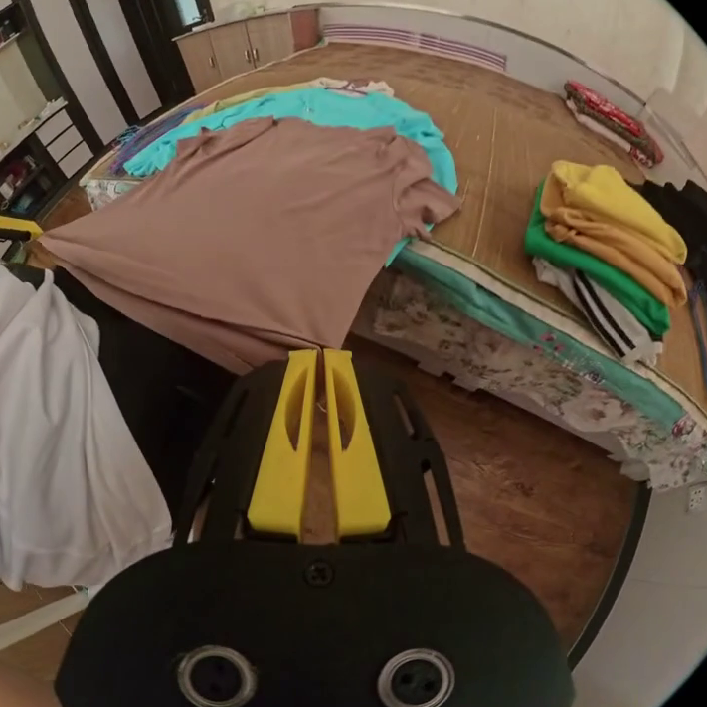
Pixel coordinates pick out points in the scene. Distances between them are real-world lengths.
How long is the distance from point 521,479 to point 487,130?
1056mm

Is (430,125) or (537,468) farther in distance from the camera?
(537,468)

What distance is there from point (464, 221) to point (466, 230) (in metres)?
0.023

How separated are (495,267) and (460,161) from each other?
0.318 metres

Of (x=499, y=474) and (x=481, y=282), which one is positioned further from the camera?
(x=499, y=474)

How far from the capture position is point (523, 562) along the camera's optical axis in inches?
25.92

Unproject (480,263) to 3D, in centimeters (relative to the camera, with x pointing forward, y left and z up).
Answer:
(39.6, -19.7, 13.6)

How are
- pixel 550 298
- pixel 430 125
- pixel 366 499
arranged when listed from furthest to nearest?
pixel 430 125, pixel 550 298, pixel 366 499

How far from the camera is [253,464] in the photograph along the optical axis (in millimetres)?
67

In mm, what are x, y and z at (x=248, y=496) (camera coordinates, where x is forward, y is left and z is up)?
(60, 25, -35)

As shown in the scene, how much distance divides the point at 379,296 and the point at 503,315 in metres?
0.225

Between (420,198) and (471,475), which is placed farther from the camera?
(471,475)

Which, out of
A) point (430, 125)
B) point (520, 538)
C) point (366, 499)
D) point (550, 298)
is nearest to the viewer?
point (366, 499)

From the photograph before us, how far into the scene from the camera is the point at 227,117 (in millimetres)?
528

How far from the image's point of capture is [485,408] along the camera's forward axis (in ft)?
2.754

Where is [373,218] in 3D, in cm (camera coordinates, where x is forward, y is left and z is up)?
(37.5, -3.2, 19.3)

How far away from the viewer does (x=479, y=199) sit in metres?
0.464

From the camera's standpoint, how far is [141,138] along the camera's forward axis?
0.573m

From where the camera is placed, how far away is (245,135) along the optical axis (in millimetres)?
466

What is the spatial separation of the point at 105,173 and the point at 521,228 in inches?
44.26

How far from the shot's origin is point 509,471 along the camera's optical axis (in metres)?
0.769

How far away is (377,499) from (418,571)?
0.070ft

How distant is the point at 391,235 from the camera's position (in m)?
0.372
